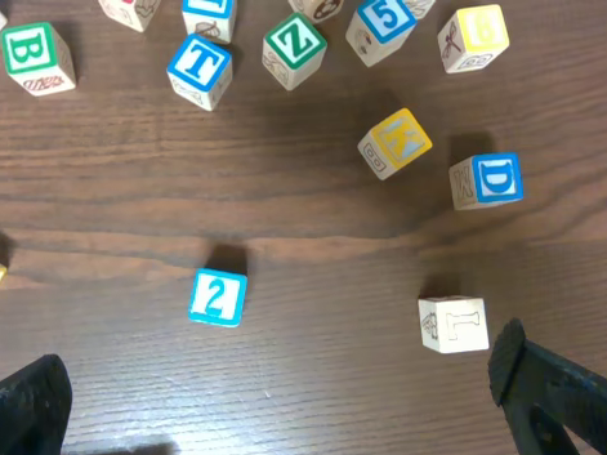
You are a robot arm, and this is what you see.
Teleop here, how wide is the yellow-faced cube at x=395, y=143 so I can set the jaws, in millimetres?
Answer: 38 mm
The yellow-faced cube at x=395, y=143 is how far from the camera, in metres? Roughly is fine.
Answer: 0.26 m
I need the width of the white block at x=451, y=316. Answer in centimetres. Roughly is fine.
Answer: 4 cm
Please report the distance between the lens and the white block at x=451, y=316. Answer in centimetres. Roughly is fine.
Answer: 25 cm
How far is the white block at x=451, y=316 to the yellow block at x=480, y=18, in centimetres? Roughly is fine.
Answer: 19 cm
